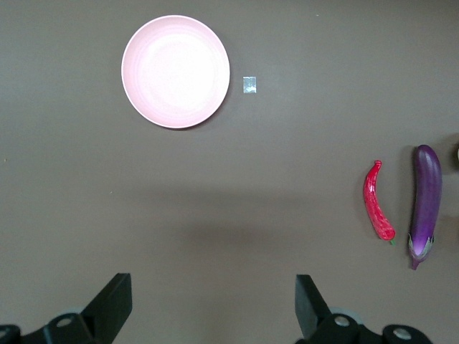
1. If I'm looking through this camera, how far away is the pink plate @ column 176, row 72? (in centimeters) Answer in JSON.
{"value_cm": 51.8}
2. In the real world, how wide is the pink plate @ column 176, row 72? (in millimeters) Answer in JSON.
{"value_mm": 196}
